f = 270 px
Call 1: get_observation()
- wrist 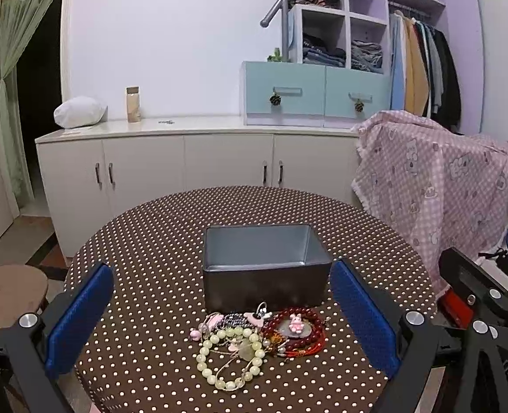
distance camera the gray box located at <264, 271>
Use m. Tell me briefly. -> Roughly 0.279 metres from the viewpoint.
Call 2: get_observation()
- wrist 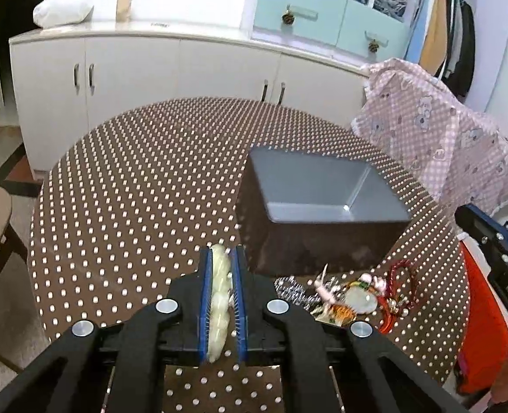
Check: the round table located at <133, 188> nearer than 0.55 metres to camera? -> yes
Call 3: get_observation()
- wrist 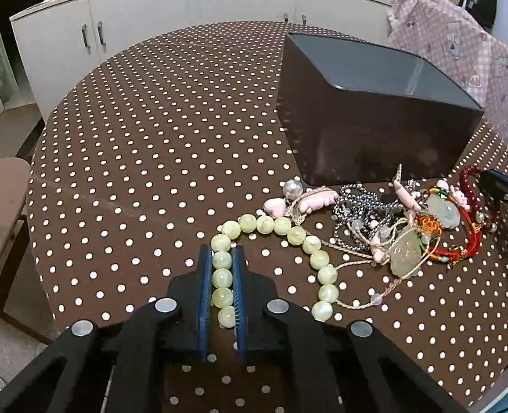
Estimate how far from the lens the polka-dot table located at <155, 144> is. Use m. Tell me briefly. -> Depth: 0.179 metres.
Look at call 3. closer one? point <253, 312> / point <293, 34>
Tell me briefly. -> The closer one is point <253, 312>.
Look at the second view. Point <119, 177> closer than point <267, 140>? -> yes
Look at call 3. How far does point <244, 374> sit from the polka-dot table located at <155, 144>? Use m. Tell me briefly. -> They're about 0.155 metres apart.
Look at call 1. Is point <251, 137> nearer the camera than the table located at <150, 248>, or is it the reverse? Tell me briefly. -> The table located at <150, 248>.
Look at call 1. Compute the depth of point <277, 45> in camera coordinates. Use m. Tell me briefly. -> Approximately 1.339 metres.
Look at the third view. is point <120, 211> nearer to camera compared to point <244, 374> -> no
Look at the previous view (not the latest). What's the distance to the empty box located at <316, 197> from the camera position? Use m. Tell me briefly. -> Close to 0.300 metres.
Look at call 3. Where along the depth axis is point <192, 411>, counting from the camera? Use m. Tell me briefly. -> 0.085 metres or so.
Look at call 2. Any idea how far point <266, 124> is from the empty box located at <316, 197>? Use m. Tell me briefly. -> It comes to 0.205 metres.
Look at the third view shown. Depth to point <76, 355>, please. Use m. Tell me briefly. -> Depth: 0.048 metres.
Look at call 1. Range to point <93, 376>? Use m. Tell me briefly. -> Close to 0.191 metres.
